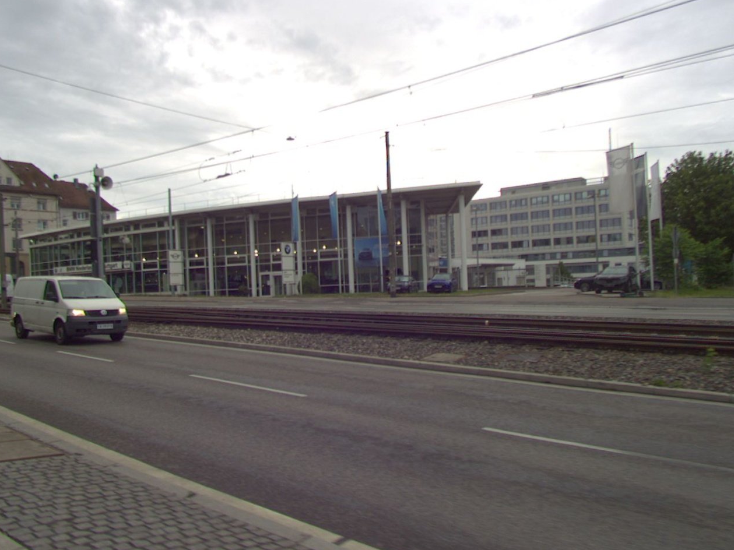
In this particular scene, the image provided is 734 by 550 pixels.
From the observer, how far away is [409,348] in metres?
13.9

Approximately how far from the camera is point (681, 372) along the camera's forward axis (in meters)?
10.0

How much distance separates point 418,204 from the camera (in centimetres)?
5814

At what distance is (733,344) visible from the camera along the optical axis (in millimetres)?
12172

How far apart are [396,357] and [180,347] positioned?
680 centimetres

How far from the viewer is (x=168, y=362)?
12864 millimetres

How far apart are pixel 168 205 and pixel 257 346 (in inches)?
1852

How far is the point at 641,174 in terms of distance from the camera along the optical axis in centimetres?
3606

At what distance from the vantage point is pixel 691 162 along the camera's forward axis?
53028 millimetres

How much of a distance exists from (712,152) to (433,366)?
174 feet

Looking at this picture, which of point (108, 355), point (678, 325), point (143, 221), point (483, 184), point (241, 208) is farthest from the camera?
point (143, 221)

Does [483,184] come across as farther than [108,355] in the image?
Yes

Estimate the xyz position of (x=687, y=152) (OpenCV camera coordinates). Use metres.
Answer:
(28.13, -10.44, 53.55)

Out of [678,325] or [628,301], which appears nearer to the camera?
[678,325]

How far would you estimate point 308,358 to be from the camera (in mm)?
13648

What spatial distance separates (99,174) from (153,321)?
20.7 ft

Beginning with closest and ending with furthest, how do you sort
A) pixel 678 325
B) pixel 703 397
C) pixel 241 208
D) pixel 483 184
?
1. pixel 703 397
2. pixel 678 325
3. pixel 483 184
4. pixel 241 208

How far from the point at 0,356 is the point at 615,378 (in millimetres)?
14146

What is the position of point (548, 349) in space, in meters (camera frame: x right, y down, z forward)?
(3.86, 1.55, 12.75)

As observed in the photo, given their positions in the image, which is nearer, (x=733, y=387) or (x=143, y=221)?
(x=733, y=387)

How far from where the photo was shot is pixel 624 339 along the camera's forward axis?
41.3 feet

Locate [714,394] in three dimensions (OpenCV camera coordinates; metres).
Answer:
(5.17, 1.73, 9.10)

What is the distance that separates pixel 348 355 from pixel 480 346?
9.96ft
